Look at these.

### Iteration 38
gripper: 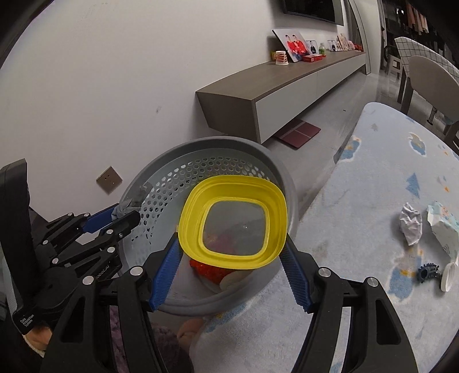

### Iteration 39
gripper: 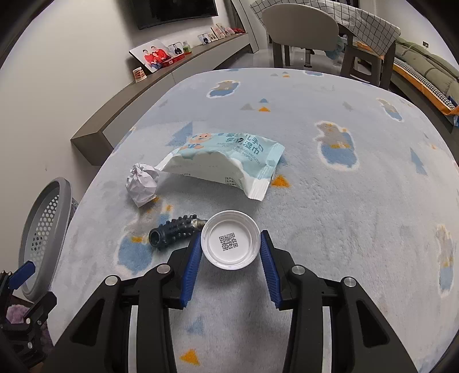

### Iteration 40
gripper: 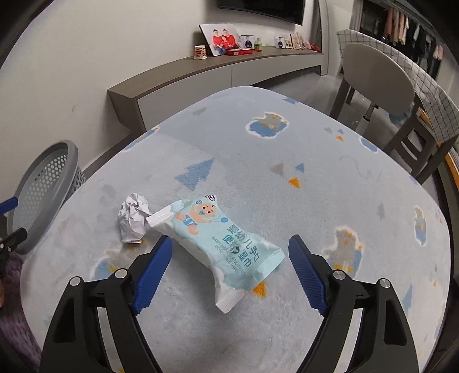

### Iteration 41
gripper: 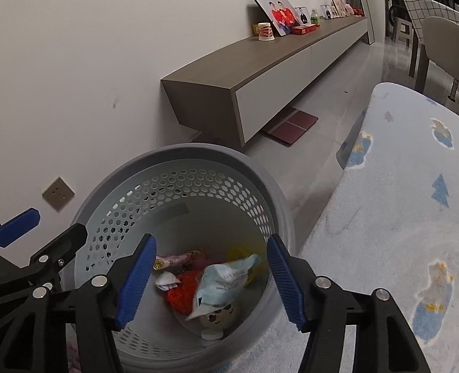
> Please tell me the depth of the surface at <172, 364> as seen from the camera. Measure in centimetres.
Depth: 11.3 centimeters.
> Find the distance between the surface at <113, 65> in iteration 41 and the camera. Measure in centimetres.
Looks like 51.5 centimeters.
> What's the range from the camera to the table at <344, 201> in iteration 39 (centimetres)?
About 13.9 centimeters from the camera.
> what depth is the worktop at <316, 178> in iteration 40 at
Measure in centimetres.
It's 21.8 centimeters away.
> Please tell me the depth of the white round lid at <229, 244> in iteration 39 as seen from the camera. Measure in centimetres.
Close to 12.0 centimeters.
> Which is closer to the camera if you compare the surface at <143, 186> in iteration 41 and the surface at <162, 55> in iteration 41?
The surface at <143, 186> in iteration 41, by the look of it.
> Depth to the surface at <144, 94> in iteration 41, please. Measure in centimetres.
Maybe 64.6 centimeters.
